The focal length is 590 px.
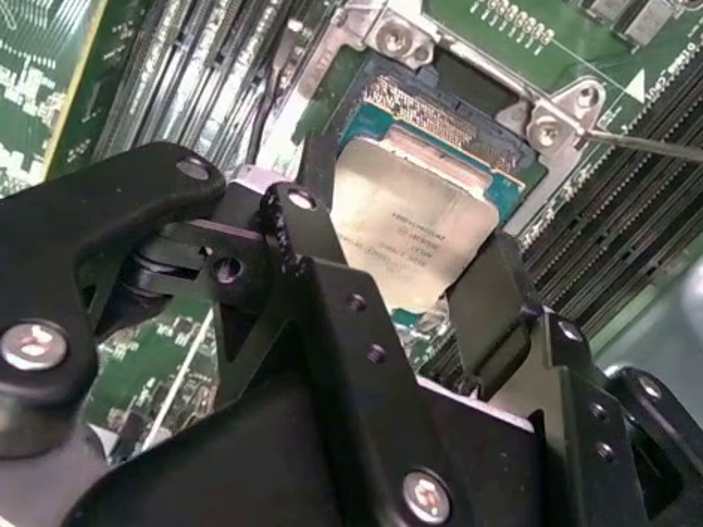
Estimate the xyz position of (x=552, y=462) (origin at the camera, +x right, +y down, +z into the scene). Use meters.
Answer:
(0.029, 0.028, 0.085)

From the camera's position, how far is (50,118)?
0.16 meters

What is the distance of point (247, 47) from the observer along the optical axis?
0.477ft

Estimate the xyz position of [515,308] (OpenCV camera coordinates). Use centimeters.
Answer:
(3.6, 1.0, 13.0)

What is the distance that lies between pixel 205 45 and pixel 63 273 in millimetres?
92

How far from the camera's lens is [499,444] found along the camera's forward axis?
86 mm

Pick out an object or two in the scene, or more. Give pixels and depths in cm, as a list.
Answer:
- open socket (464, 135): 15.0 cm

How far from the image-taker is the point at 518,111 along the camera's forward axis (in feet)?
0.49

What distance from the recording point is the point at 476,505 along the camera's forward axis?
0.244 feet

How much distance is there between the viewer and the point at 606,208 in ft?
0.55

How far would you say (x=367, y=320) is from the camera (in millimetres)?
86

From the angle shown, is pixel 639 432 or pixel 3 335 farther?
pixel 639 432

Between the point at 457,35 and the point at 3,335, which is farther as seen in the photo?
the point at 457,35

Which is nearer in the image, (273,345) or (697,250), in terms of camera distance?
(273,345)

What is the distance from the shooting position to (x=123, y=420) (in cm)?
22.2

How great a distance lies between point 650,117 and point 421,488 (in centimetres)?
13.0

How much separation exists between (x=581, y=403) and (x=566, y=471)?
0.059 feet
